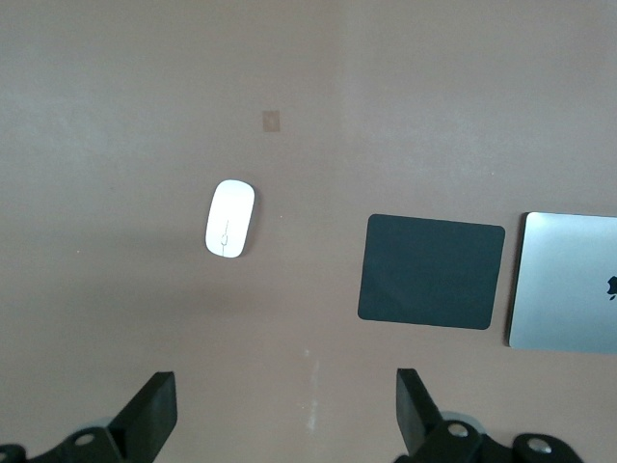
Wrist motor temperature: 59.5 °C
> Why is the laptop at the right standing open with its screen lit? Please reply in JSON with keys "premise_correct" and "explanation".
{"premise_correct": false, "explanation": "The laptop is closed, with its lid facing up, so no lit screen is visible."}
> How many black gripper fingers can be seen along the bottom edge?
Two fingers
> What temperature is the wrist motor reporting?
59.5 °C
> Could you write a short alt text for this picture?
A white mouse, a dark mat and a silver laptop lie on a plain surface, with black gripper fingers at the bottom edge.
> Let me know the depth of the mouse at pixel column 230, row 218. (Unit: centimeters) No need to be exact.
53 centimetres
